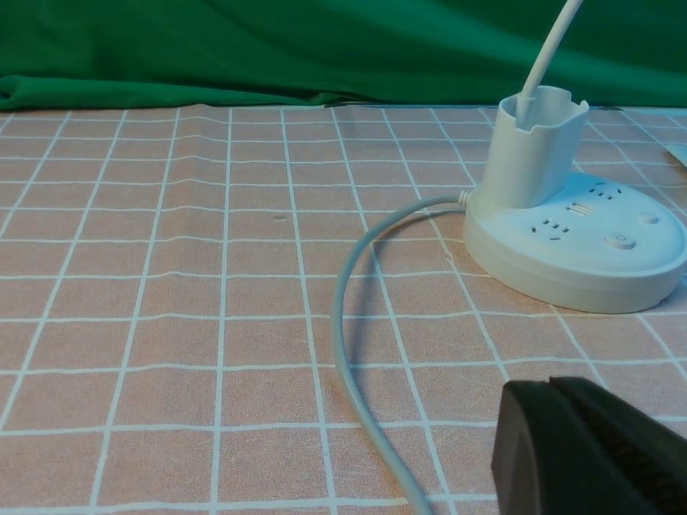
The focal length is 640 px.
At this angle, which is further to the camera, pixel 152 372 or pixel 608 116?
pixel 608 116

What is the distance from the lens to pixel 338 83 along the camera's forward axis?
0.588 metres

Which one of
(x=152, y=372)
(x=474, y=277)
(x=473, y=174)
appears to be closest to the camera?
(x=152, y=372)

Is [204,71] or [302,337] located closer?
[302,337]

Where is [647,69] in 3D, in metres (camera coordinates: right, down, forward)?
(0.283, -0.176, 0.629)

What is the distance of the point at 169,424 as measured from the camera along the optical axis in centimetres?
28.6

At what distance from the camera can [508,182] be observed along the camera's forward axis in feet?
1.282

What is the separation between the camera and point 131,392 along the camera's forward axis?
0.981 feet

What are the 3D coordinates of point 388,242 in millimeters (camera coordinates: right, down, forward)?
(29, -10, 419)

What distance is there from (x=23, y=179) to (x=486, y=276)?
0.328 m

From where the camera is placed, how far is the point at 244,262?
39.0 cm

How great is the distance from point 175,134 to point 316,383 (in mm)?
292

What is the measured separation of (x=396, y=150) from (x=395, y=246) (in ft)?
0.444

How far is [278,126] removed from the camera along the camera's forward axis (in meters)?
0.547

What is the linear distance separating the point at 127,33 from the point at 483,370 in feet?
1.372

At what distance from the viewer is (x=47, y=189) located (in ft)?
1.456

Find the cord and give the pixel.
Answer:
(338, 336)

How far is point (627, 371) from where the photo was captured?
1.119 feet
